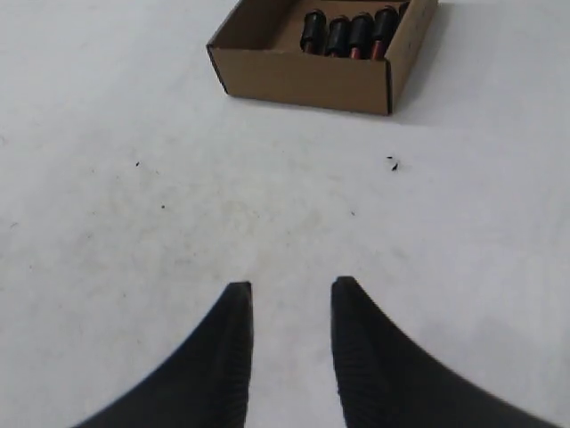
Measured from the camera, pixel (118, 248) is 30.3 cm away.
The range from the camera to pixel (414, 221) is 26.7 cm.
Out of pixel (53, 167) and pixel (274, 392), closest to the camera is pixel (274, 392).
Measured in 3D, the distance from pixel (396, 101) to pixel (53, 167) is 28.3 cm.
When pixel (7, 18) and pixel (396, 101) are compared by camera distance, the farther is pixel (7, 18).
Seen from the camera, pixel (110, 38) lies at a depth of 48.2 cm.
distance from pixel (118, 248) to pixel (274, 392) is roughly 14.8 cm
